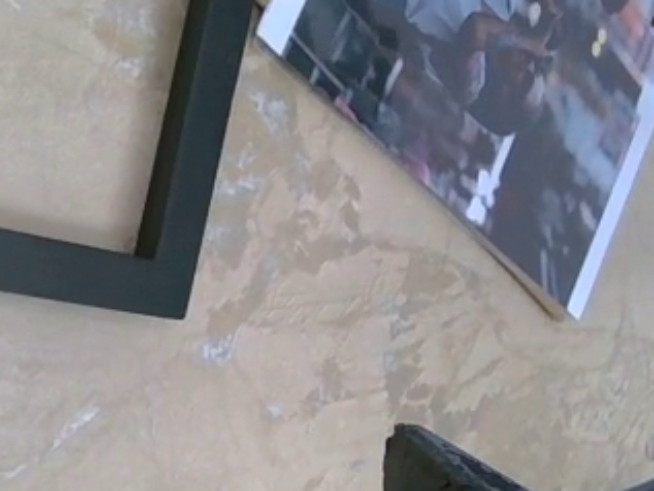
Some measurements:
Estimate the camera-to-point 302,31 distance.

~14.7 inches

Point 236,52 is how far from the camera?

~13.1 inches

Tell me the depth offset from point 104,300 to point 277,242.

~3.2 inches

